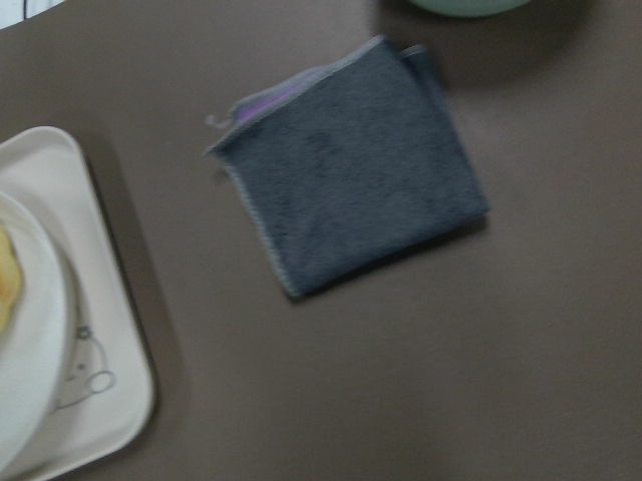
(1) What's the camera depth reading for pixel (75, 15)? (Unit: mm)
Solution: 350 mm
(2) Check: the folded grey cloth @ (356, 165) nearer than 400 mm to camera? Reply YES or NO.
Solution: YES
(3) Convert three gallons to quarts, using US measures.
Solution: 12 quarts
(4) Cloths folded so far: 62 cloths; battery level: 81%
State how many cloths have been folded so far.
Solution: 62 cloths have been folded so far.
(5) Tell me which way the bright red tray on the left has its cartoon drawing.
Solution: The tray on the left is white, not bright red, and its cartoon drawing is near its lower end.
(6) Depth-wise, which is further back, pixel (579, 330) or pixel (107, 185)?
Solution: Pixel (107, 185)
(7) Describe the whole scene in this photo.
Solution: A folded dark grey cloth lies on a plain brownish surface. On the left, a white tray with a simple cartoon drawing holds a white round dish with something yellowish in it, partly out of view. The edge of a pale green object shows at the top.
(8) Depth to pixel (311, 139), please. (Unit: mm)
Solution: 288 mm
